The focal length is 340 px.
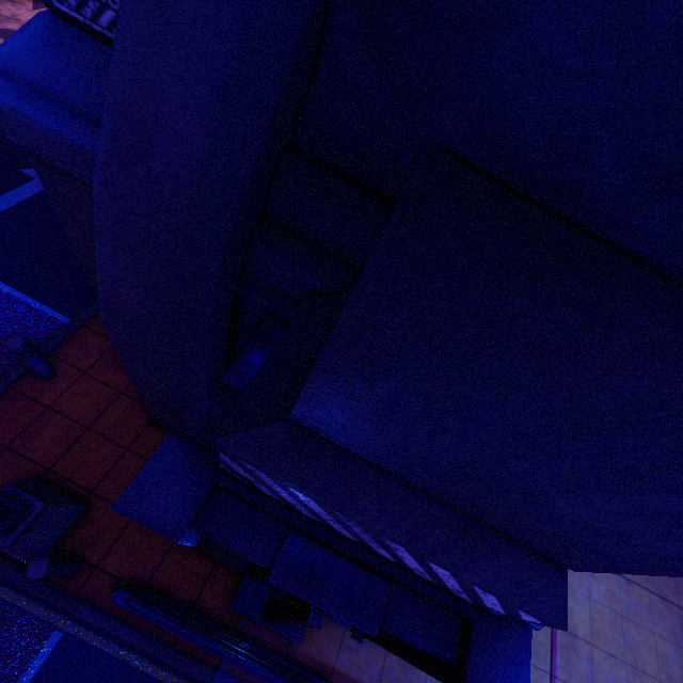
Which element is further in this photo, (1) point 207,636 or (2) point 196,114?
(1) point 207,636

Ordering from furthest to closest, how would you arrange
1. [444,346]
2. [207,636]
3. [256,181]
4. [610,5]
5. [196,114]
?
[207,636]
[256,181]
[196,114]
[444,346]
[610,5]

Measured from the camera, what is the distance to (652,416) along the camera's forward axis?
103 cm

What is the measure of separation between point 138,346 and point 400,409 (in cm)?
288

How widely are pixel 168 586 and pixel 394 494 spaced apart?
4.36 m

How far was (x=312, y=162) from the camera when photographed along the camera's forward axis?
312 centimetres

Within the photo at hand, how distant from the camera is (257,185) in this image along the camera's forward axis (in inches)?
104

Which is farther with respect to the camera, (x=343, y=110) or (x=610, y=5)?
(x=343, y=110)

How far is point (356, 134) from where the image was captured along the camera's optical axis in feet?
9.18

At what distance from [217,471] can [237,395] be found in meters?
0.85

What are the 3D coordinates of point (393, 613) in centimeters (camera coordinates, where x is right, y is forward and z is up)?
(48, 319, -254)

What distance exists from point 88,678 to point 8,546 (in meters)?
1.98

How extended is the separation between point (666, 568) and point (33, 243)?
991 cm

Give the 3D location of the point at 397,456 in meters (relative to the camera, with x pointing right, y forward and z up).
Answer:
(0.32, 1.98, -0.66)

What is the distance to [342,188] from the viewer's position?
312 centimetres

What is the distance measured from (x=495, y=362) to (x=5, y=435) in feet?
22.5

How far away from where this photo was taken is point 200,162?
7.52ft

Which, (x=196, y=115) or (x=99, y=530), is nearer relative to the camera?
(x=196, y=115)

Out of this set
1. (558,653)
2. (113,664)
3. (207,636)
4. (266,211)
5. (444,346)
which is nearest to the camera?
(444,346)

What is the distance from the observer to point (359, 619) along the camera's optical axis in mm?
3053

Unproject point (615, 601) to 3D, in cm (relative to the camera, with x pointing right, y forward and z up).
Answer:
(522, 652, -496)

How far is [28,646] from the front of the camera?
4.23 metres

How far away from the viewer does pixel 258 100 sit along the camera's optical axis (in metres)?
2.22
